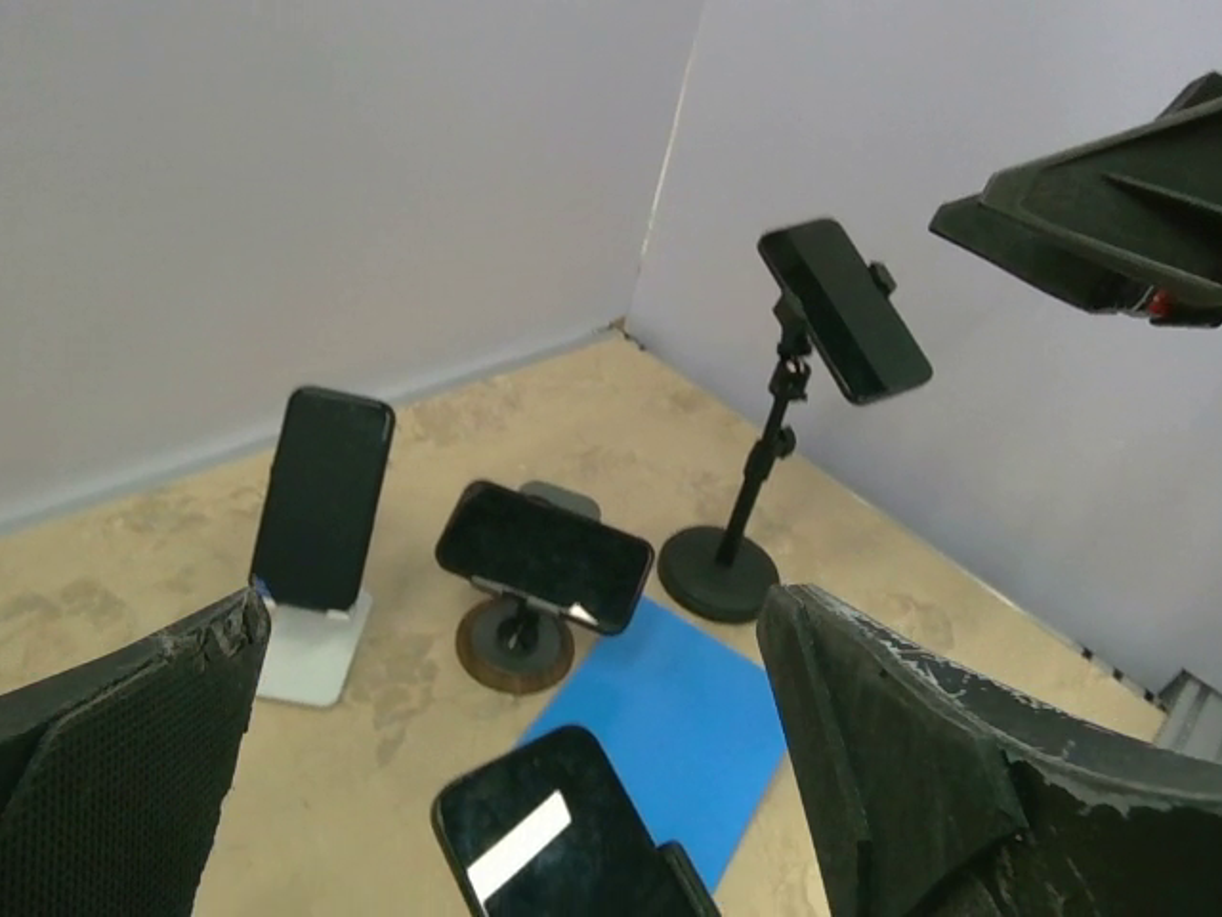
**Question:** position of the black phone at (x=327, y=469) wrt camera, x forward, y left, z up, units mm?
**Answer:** (562, 169, -2)

